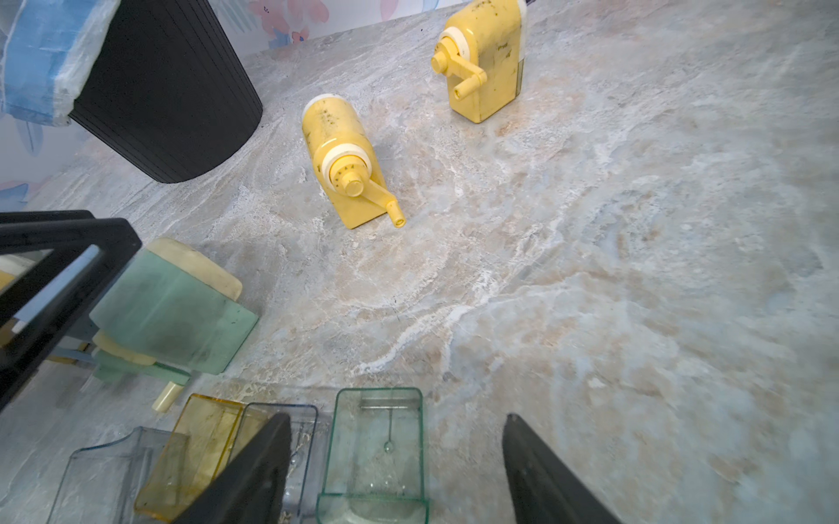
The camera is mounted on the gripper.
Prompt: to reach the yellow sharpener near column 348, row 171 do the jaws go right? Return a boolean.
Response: false

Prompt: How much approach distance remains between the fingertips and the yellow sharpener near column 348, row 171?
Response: 14.5 cm

